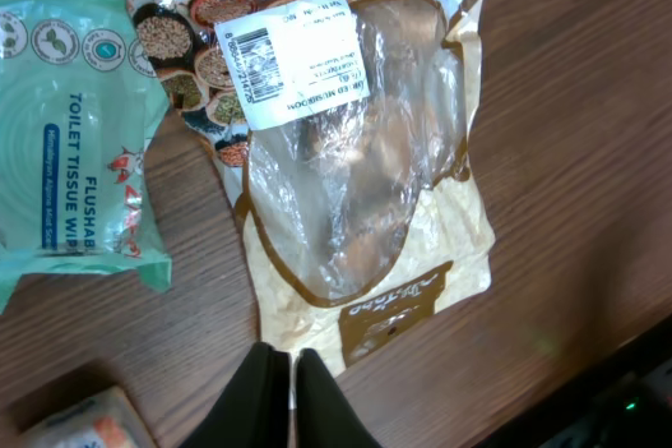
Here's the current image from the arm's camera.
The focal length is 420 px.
Pushing the teal wipes pack leftward: does that bring it nearer the image centre? -> no
Between the teal wipes pack and the image centre, which has the larger pixel x-coordinate, the object or the centre? -> the centre
